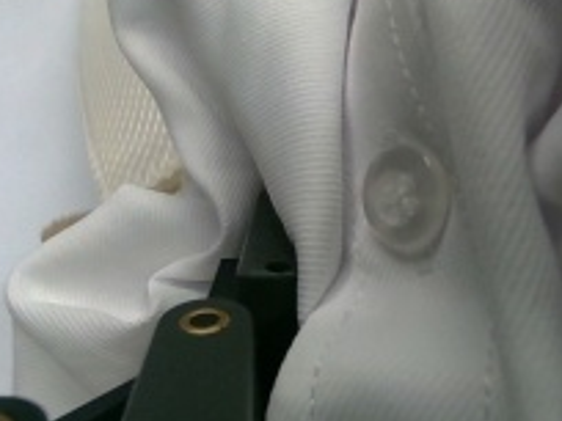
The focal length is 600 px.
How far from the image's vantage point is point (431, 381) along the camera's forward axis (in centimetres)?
6.8

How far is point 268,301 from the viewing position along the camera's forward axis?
8.5 cm

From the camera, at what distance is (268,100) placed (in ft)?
0.29

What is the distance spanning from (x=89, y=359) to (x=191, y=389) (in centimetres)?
5.4

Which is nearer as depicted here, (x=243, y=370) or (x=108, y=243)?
(x=243, y=370)

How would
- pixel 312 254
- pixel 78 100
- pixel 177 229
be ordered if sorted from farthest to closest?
1. pixel 78 100
2. pixel 177 229
3. pixel 312 254

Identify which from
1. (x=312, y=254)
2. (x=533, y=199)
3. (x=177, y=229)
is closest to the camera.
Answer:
(x=533, y=199)

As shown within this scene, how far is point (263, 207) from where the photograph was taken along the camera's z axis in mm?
101

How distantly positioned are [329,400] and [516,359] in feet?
0.07

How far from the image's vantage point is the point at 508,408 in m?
0.07

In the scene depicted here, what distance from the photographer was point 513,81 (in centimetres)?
6.1

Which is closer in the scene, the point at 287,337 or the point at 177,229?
the point at 287,337

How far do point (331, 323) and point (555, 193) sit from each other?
0.03 meters

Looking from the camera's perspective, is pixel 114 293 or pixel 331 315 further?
pixel 114 293

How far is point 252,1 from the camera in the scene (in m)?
0.09

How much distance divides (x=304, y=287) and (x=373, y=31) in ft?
0.12

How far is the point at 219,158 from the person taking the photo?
0.342ft

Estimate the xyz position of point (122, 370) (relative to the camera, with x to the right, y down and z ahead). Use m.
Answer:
(-0.028, 0.028, 0.108)

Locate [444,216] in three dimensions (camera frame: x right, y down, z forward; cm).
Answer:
(2.0, 0.1, 7.2)

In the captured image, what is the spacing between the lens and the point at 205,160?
0.345 ft

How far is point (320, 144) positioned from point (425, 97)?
0.71 inches

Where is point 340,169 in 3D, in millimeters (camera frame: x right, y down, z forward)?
(9, -6, 85)
